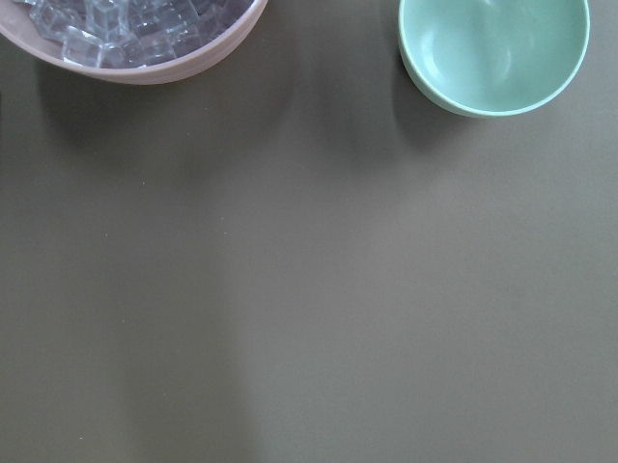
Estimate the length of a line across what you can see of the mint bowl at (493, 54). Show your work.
True size: about 12.5 cm
Opposite edges: (402, 58), (583, 58)
Size in pixels = 583 - 402 = 181 px
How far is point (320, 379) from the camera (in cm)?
35.4
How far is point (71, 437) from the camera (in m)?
0.34
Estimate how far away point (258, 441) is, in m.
0.35
